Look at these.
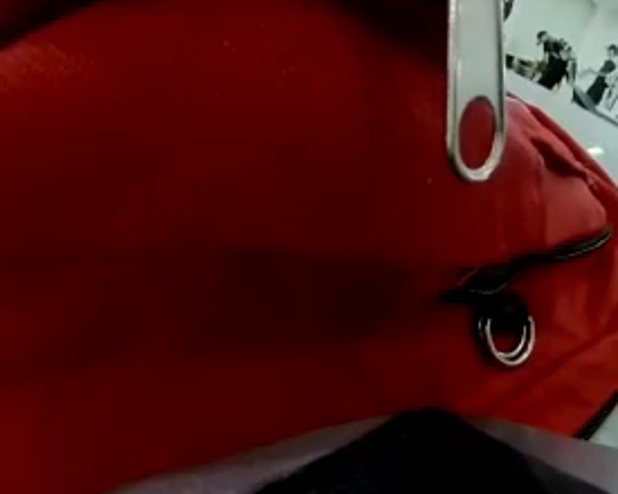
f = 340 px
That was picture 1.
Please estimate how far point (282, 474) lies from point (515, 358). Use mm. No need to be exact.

Roughly 90 millimeters.

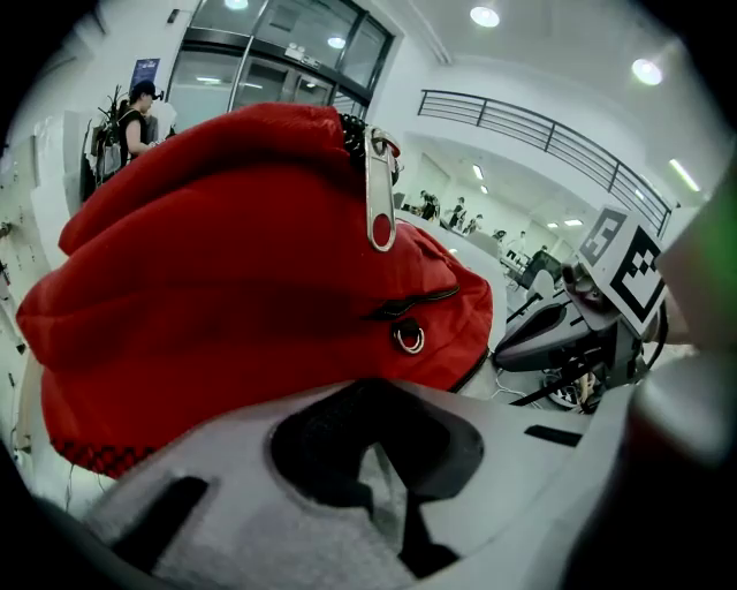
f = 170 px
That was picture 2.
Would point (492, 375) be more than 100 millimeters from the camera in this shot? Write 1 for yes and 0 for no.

1

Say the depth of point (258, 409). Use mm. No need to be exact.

Roughly 65 millimeters.

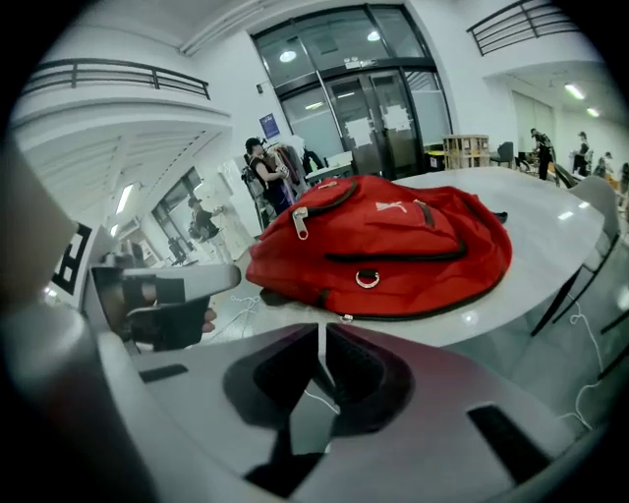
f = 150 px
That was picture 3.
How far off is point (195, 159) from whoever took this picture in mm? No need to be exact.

Roughly 2489 millimeters.

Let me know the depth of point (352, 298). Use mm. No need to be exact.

Roughly 189 millimeters.

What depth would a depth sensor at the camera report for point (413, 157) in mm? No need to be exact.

Roughly 2651 millimeters.

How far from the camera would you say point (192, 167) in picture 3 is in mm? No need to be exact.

Roughly 2667 millimeters.

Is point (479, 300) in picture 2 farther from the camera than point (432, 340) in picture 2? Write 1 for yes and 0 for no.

1

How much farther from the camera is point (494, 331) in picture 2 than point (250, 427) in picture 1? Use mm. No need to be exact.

131 millimeters.

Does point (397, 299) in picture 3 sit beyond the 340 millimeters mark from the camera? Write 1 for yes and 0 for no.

0

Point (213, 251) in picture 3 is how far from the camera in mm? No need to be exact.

Roughly 2793 millimeters.

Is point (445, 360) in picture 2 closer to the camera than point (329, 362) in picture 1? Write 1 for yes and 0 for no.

0

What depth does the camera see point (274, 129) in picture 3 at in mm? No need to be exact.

Roughly 2265 millimeters.

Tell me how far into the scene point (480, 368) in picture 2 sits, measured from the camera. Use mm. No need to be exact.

Roughly 156 millimeters.

